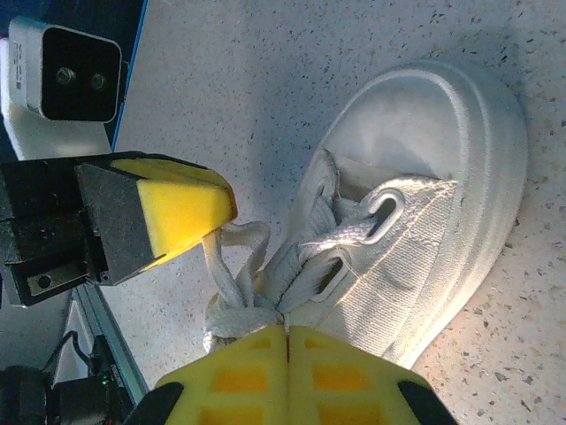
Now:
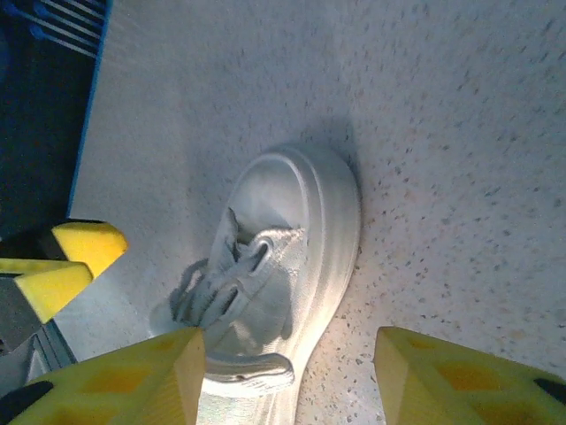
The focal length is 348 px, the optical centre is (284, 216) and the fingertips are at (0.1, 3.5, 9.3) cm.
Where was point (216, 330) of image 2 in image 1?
[308, 315]
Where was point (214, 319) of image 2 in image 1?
[304, 299]
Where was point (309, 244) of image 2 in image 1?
[464, 205]
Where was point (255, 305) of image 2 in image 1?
[367, 284]
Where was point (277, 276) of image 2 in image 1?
[405, 247]
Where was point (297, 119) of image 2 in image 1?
[417, 38]
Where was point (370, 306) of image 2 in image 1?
[530, 302]
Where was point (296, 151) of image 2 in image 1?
[449, 66]
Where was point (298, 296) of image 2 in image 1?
[436, 278]
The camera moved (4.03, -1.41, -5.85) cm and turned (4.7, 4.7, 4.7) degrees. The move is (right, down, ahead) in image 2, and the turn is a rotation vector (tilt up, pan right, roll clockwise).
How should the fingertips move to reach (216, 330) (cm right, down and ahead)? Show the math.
Match in image 1: (308, 315)
Lens distortion: small
Without the rotation = (308, 315) rotated by (-4.7, -4.7, -4.7) degrees = (289, 345)
Disparity in x = 289 - 216 = 73 px
Pixels from centre = 289 - 284 = 5 px
Depth = (focal length * move right - pixels from centre * move ahead) / disparity = (348 * 4.03 - 5 * (-5.85)) / 73 = (1402.44 - (-29.25)) / 73 = 1431.69 / 73 = 19.6 cm
Right of the camera = (x - centre x) * depth / focal length = (216 - 284) * 19.6 / 348 = -3.8 cm
Down from the camera = (y - centre y) * depth / focal length = (330 - 216) * 19.6 / 348 = 6.4 cm
From the fingertips = (right, down, depth) - fingertips = (-3.8, 6.4, 19.6) - (0.1, 3.5, 9.3) = (-3.9, 2.9, 10.3) cm
Would the fingertips close on that exact spot? no
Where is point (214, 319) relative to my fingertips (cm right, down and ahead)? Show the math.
Match in image 1: (304, 299)
Lens distortion: small
Without the rotation = (304, 299) rotated by (-4.7, -4.7, -4.7) degrees = (284, 329)
Disparity in x = 284 - 214 = 70 px
Pixels from centre = 284 - 284 = 0 px
Depth = (focal length * move right - pixels from centre * move ahead) / disparity = (348 * 4.03 - 0 * (-5.85)) / 70 = (1402.44 - 0) / 70 = 1402.44 / 70 = 20.0 cm
Right of the camera = (x - centre x) * depth / focal length = (214 - 284) * 20.0 / 348 = -4.0 cm
Down from the camera = (y - centre y) * depth / focal length = (319 - 216) * 20.0 / 348 = 5.9 cm
From the fingertips = (right, down, depth) - fingertips = (-4.0, 5.9, 20.0) - (0.1, 3.5, 9.3) = (-4.1, 2.4, 10.7) cm
Would the fingertips close on that exact spot? no
